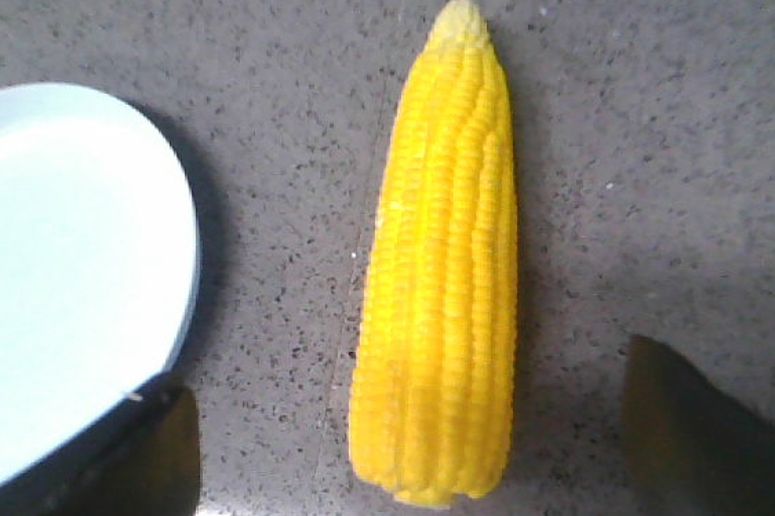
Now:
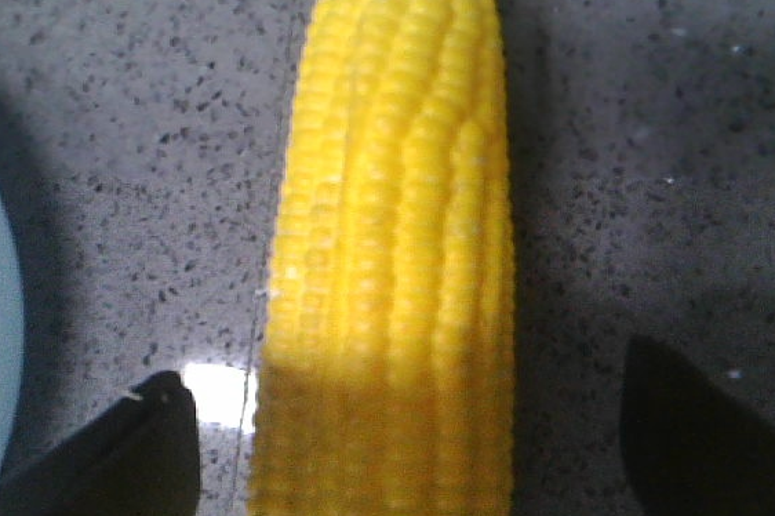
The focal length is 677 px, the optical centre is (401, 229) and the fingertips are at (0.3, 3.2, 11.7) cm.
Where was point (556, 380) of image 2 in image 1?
[543, 302]
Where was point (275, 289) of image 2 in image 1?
[381, 219]
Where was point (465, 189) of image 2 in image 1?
[490, 163]
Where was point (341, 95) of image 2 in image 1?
[424, 116]
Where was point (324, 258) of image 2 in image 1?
[414, 193]
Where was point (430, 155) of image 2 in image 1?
[472, 144]
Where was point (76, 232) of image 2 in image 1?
[237, 221]
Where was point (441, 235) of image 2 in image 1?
[478, 183]
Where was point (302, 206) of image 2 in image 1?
[400, 172]
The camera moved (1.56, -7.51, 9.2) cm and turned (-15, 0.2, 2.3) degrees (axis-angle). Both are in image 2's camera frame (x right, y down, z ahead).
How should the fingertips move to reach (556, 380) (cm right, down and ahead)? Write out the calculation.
In image 1: (543, 302)
Lens distortion: small
With the camera's turn undone = (543, 302) rotated by (15, -0.2, -2.3) degrees = (541, 118)
Disparity in y = 118 - 380 = -262 px
Pixels from centre = 118 - 229 = -111 px
Depth = (focal length * move down - pixels from centre * move ahead) / disparity = (677 * (-7.51) - (-111) * 9.2) / (-262) = (-5084.27 - (-1021.2)) / (-262) = -4063.07 / (-262) = 15.5 cm
Right of the camera = (x - centre x) * depth / focal length = (556 - 401) * 15.5 / 677 = 3.5 cm
Down from the camera = (y - centre y) * depth / focal length = (380 - 229) * 15.5 / 677 = 3.5 cm
From the fingertips = (right, down, depth) - fingertips = (3.5, 3.5, 15.5) - (0.3, 3.2, 11.7) = (3.2, 0.3, 3.8) cm
Is that point where the fingertips would close? no
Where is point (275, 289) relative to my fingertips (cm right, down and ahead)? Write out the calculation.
In image 1: (381, 219)
Lens distortion: small
With the camera's turn undone = (381, 219) rotated by (15, -0.2, -2.3) degrees = (374, 38)
Disparity in y = 38 - 289 = -251 px
Pixels from centre = 38 - 229 = -191 px
Depth = (focal length * move down - pixels from centre * move ahead) / disparity = (677 * (-7.51) - (-191) * 9.2) / (-251) = (-5084.27 - (-1757.2)) / (-251) = -3327.07 / (-251) = 13.3 cm
Right of the camera = (x - centre x) * depth / focal length = (275 - 401) * 13.3 / 677 = -2.5 cm
Down from the camera = (y - centre y) * depth / focal length = (289 - 229) * 13.3 / 677 = 1.2 cm
From the fingertips = (right, down, depth) - fingertips = (-2.5, 1.2, 13.3) - (0.3, 3.2, 11.7) = (-2.8, -2.0, 1.6) cm
Is that point where the fingertips would close? no
